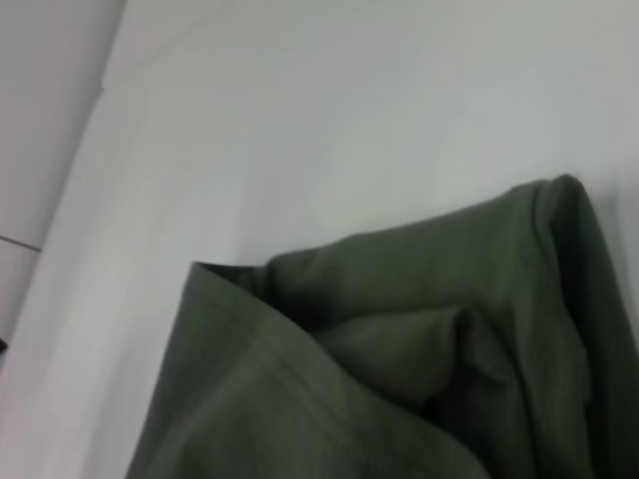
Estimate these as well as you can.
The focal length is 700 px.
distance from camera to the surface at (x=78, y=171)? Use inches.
32.0 inches.
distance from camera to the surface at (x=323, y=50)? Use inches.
16.9 inches.
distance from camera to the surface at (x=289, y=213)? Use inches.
15.5 inches.
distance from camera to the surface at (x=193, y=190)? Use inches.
20.4 inches.
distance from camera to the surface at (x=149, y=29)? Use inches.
30.1 inches.
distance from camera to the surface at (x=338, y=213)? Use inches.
14.0 inches.
